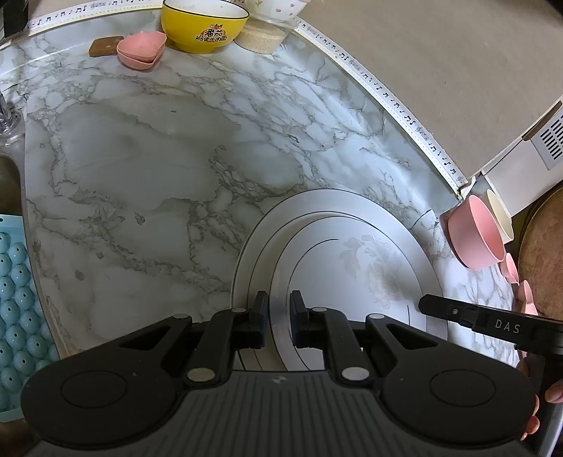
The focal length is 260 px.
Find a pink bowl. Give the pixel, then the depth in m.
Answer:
(474, 231), 0.284 m

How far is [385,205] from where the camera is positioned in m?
0.300

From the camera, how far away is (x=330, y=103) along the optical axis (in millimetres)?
370

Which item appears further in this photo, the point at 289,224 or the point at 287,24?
the point at 287,24

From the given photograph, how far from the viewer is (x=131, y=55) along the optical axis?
223 mm

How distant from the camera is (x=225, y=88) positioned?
0.288m

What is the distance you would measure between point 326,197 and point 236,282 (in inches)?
4.11

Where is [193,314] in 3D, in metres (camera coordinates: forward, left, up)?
(0.164, 0.057, -0.054)

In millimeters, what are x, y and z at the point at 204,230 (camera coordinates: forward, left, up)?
(195, 56, 2)

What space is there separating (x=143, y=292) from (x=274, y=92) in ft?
0.980

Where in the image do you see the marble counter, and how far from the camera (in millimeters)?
[158, 158], 207 millimeters

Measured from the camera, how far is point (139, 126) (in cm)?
21.4

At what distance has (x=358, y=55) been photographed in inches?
13.01

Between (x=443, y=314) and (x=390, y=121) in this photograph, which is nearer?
(x=443, y=314)

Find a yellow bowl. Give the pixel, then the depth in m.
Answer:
(204, 25), 0.246 m

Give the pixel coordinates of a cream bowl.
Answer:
(499,214)

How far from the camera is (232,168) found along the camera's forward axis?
9.17 inches

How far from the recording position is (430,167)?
1.033ft

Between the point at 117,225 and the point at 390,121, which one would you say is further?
the point at 390,121

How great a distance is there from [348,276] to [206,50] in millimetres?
355

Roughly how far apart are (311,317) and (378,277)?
0.128 m
